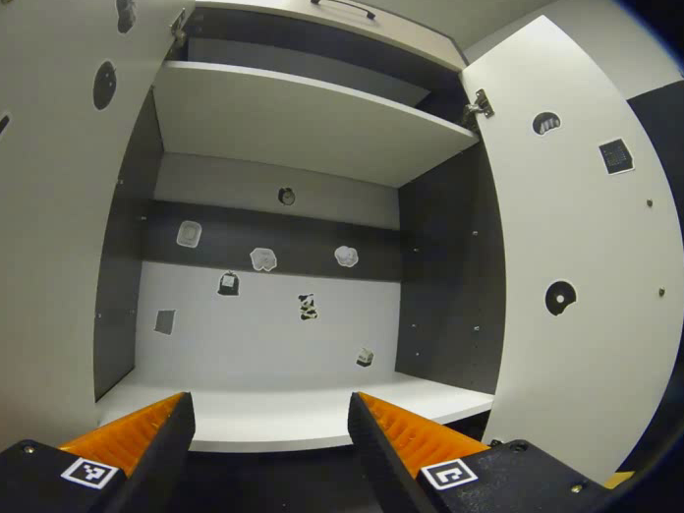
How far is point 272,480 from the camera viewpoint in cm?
37.2

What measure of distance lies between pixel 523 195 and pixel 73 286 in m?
0.485

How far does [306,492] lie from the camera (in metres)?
0.351

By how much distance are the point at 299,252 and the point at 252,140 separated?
0.746ft

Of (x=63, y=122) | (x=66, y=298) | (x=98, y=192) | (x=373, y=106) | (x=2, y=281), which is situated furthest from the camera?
(x=373, y=106)

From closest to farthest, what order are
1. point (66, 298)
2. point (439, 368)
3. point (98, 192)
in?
point (66, 298) < point (98, 192) < point (439, 368)

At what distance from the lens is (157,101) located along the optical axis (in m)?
0.329

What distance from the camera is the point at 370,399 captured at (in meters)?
0.145

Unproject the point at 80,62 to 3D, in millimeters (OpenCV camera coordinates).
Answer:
(-128, -121, 90)

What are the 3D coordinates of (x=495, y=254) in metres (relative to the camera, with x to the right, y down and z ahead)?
(0.222, -0.004, 0.411)

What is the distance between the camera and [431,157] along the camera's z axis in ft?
1.702

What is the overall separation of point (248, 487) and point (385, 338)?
38.9cm

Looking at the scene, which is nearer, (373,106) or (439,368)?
(373,106)

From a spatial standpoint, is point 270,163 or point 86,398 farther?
point 270,163

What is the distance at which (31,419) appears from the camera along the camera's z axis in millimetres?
76

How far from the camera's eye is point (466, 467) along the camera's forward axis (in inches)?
2.84

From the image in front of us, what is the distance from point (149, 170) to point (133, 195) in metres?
0.094

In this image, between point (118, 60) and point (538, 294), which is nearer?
point (118, 60)

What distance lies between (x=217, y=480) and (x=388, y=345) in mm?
410

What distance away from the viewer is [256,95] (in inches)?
13.94

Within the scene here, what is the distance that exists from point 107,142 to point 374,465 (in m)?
0.268

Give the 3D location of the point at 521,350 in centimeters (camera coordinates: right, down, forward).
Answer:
(23.8, 13.1, 34.1)

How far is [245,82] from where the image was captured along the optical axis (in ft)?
1.060
